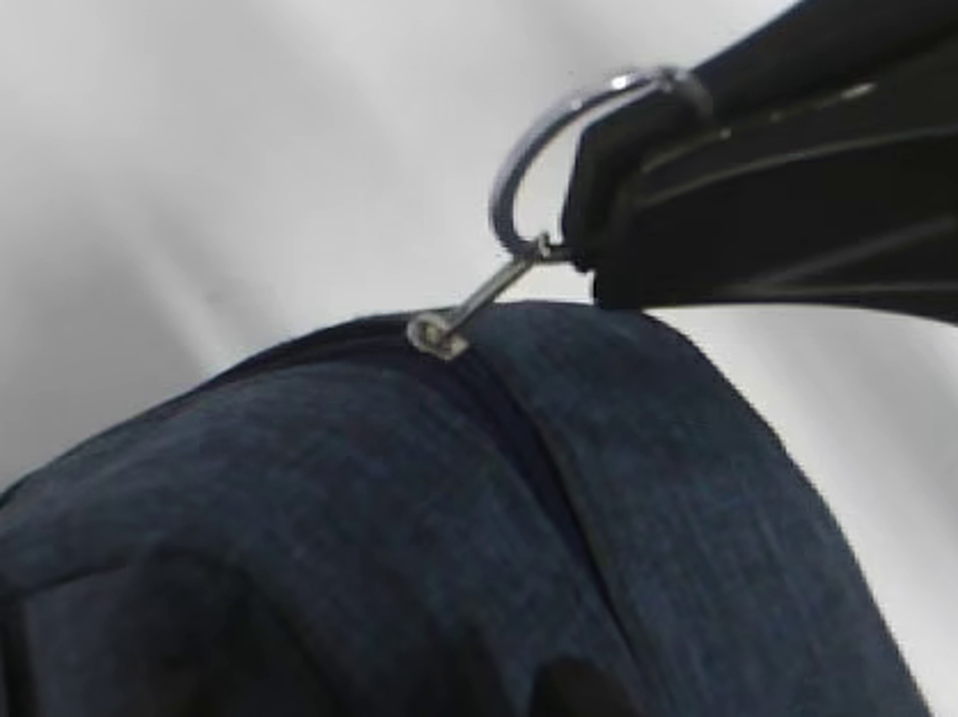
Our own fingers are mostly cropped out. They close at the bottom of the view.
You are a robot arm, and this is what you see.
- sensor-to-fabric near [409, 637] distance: 13.6 cm
